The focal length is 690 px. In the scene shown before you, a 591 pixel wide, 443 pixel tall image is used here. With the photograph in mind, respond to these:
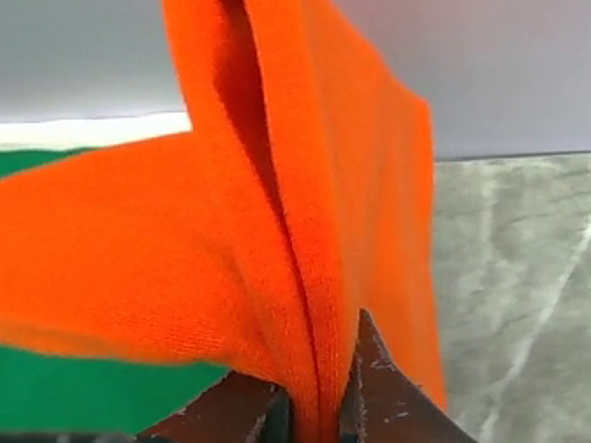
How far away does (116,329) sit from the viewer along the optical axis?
0.401 feet

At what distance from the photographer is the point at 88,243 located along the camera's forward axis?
136 mm

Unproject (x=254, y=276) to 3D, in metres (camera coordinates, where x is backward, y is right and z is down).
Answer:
(-0.111, -0.006, 0.009)

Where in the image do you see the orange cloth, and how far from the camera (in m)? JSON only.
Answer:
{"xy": [275, 203], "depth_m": 0.115}

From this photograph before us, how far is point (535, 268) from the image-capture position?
38.8 cm

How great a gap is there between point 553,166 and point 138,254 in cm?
33.3

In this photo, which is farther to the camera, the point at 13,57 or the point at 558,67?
the point at 558,67

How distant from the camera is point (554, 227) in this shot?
1.293ft

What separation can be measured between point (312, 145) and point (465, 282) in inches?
11.33

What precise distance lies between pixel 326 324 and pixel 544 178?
33.0 centimetres

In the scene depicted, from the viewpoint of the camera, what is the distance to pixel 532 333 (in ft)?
1.239

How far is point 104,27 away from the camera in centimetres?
26.6

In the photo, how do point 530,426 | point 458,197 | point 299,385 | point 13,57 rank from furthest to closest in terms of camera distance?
point 458,197 → point 530,426 → point 13,57 → point 299,385

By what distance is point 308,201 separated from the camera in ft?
0.377

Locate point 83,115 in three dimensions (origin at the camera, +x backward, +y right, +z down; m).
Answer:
(-0.336, -0.099, -0.050)

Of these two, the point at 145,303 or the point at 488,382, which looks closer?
the point at 145,303

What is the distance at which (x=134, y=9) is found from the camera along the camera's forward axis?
10.04 inches

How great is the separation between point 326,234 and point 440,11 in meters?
0.177
